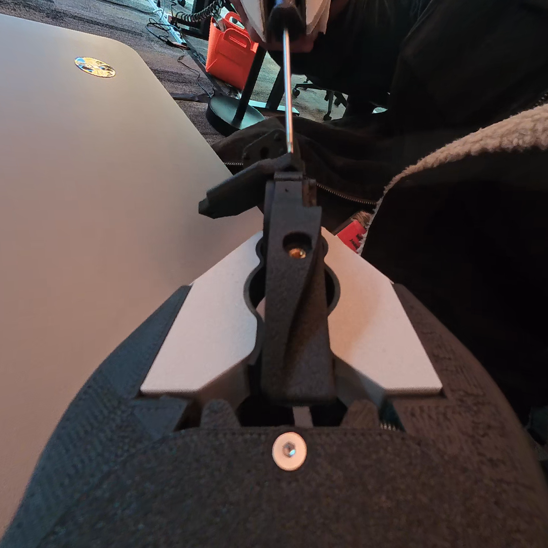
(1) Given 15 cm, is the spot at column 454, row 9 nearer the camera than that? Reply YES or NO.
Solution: NO.
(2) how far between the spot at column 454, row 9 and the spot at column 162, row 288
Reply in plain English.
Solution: ~37.8 cm
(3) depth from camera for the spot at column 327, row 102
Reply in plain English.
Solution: The depth is 274.4 cm.
